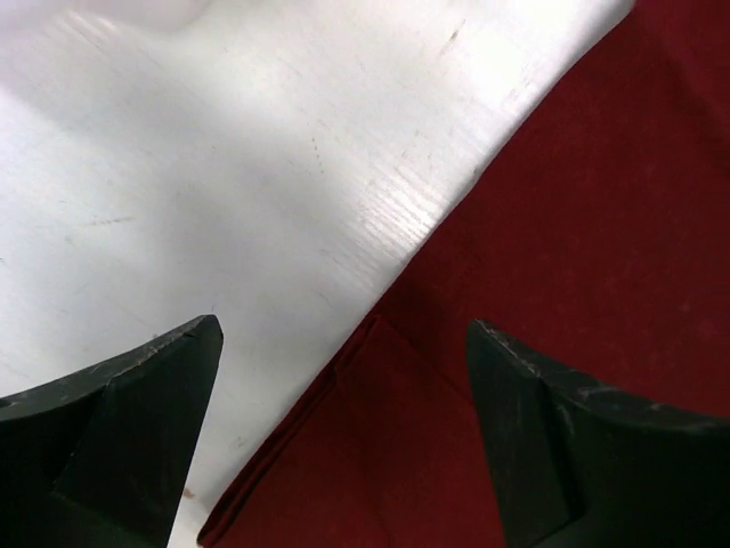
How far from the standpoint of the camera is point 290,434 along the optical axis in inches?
6.91

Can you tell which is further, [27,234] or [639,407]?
[27,234]

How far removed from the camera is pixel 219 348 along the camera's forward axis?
0.509 ft

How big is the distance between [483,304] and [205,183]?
0.11 metres

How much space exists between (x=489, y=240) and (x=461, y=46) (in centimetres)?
7.2

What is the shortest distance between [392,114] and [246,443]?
138mm

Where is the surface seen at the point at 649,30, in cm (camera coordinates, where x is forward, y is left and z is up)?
(16.6, -11.0, 9.3)

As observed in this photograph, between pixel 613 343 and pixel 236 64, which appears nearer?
pixel 236 64

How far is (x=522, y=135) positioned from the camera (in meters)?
0.17

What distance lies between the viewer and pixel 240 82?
0.526ft

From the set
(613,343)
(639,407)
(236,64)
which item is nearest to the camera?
(639,407)

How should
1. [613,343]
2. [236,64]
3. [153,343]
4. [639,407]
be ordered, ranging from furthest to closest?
[613,343] → [236,64] → [153,343] → [639,407]

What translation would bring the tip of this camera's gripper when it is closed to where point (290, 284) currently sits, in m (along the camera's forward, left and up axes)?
(0.020, 0.020, 0.014)

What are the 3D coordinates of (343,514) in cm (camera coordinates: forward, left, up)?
(17.9, 0.5, -9.5)

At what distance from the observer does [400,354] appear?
17.4 cm

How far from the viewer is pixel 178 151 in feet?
0.53

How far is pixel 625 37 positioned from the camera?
6.53 inches

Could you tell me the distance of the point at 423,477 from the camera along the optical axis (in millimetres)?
180

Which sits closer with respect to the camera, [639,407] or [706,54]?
[639,407]

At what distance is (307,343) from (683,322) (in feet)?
0.50

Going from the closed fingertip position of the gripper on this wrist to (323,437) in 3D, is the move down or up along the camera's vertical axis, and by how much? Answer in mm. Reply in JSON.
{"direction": "down", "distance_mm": 46}

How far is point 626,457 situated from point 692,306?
0.16 metres

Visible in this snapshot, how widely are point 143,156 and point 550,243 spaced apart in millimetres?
156

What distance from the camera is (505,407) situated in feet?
0.36

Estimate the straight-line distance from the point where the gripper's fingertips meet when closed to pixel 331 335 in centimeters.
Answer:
2.4

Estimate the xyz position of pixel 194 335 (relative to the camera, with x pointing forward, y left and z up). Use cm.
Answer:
(13.0, 4.7, -1.7)

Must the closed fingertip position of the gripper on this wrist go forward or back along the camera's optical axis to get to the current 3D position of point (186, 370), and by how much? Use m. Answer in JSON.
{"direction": "back", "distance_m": 0.025}
